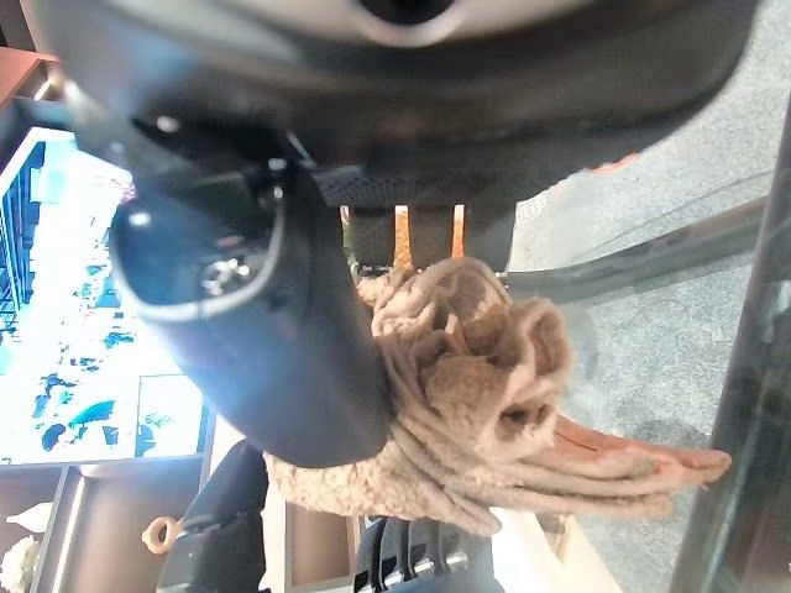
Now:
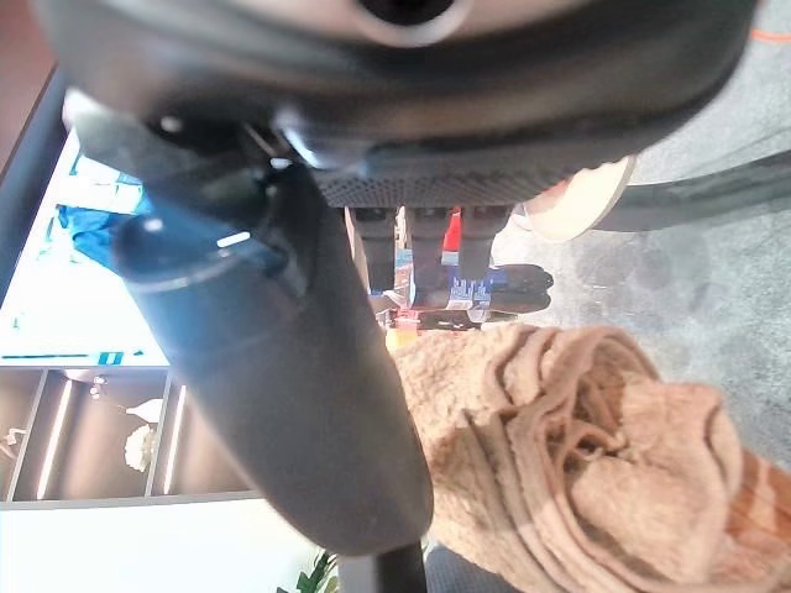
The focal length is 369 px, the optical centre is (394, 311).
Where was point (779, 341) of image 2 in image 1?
[660, 403]
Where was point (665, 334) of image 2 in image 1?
[571, 400]
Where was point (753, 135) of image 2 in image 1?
[614, 231]
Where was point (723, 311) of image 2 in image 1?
[613, 378]
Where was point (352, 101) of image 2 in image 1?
on the gripper
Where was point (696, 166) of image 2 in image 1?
[575, 255]
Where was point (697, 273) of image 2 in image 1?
[589, 344]
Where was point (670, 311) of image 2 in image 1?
[572, 379]
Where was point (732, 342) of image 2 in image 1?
[624, 406]
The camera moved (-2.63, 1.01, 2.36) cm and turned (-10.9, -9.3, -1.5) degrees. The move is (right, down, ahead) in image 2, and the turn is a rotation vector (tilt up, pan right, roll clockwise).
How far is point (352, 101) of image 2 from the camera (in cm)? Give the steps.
Match in image 1: it moves with the camera, so can't triangulate
Depth ≈ 4.6 cm
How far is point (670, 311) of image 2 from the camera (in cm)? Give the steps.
Match in image 1: (572, 379)
Lens distortion: small
With the camera's turn undone = (572, 379) rotated by (10.9, 9.3, 1.5) degrees = (647, 317)
Shift in x = 647 - 670 = -23 px
Pixels from centre = 647 - 394 = 253 px
Depth = (focal length · move right - pixels from centre · move ahead) / shift = (369 · (-2.63) - 253 · 2.36) / (-23) = (-970.47 - 597.08) / (-23) = -1567.55 / (-23) = 68.2 cm
